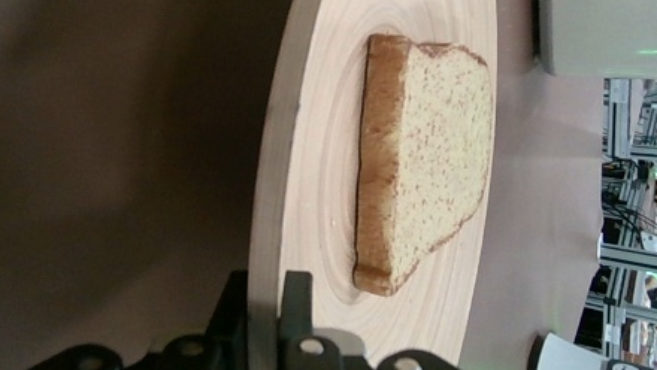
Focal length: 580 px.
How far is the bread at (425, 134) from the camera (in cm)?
26.7
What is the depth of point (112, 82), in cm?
19.8
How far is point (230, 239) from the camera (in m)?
0.254
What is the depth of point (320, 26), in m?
0.151
